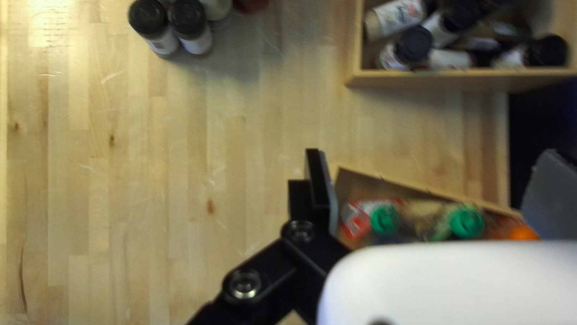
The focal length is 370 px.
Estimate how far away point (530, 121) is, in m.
0.736
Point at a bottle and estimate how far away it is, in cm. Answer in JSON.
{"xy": [399, 14], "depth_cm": 51.4}
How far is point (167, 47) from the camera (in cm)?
50.5
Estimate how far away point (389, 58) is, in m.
0.495
